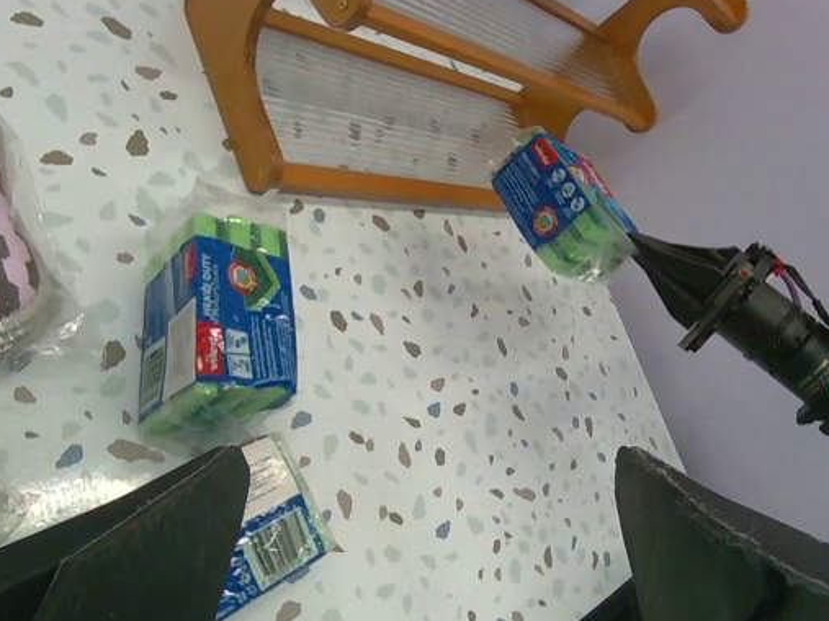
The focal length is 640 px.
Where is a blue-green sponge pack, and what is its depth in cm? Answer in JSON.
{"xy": [218, 363], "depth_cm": 33.3}
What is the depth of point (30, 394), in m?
0.334
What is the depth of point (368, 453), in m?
0.480
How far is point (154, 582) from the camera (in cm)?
10.3
